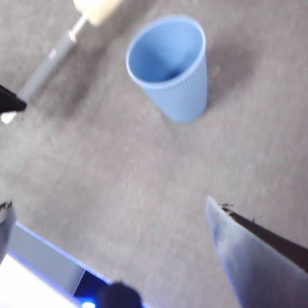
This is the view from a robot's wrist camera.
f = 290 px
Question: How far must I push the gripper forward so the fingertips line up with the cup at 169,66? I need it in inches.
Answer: 10.5 inches from the fingertips.

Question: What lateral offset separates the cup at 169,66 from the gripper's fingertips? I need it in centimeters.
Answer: My estimate is 7.2 centimeters right.

